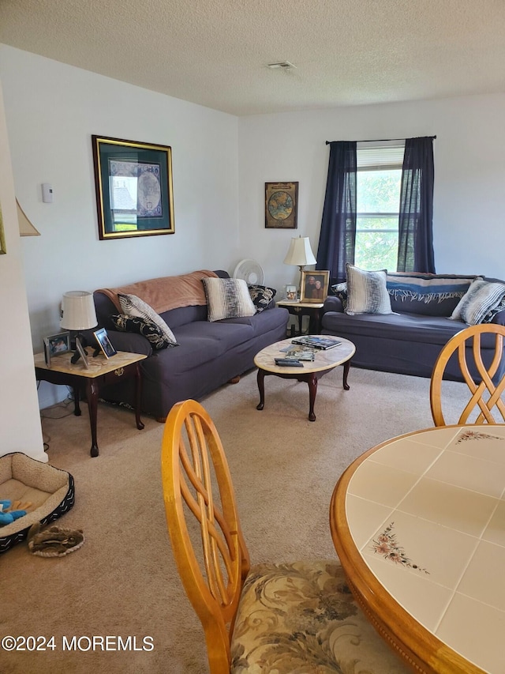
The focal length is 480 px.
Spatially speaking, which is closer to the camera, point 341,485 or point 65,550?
point 341,485

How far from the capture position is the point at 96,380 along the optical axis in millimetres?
2928

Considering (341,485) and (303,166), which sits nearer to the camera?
(341,485)

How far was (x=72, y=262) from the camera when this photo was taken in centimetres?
369

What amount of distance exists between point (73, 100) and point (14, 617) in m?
3.33

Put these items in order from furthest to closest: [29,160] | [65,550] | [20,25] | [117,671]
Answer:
[29,160], [20,25], [65,550], [117,671]

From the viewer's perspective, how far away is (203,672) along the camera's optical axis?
156 centimetres

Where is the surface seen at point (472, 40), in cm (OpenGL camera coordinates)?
(139, 187, -303)

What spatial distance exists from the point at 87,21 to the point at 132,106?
4.66ft

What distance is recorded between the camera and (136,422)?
10.8 feet

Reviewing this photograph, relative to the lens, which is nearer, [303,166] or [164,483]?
[164,483]

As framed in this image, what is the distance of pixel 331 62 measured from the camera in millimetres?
3461

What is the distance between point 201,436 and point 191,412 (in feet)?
0.27

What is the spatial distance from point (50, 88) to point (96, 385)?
6.99ft

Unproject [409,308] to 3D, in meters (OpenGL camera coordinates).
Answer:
(1.56, 0.28, -4.76)

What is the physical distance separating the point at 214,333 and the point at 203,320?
1.96ft

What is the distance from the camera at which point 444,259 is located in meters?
5.04

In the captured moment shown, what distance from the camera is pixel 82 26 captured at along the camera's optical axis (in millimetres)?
2758

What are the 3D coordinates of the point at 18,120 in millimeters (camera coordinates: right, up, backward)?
(-1547, 1430, -3172)

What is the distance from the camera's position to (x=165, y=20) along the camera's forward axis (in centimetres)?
268

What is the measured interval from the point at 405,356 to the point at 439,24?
2554mm

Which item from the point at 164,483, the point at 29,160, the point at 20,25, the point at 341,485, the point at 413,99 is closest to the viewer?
the point at 164,483

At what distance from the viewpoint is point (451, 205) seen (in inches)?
193
